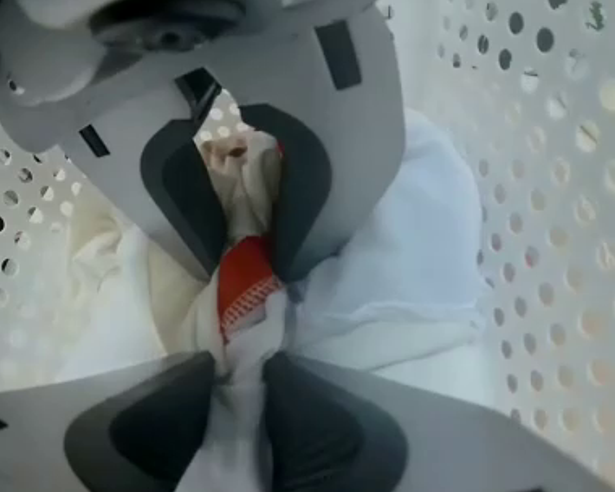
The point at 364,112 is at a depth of 0.08 m.
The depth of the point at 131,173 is 0.08 m.
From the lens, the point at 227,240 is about 0.13 m away.
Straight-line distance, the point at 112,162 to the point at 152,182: 0.02 m.
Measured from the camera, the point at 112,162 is 0.08 m away.
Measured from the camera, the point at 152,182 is 0.09 m away.
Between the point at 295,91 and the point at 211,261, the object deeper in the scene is the point at 211,261.
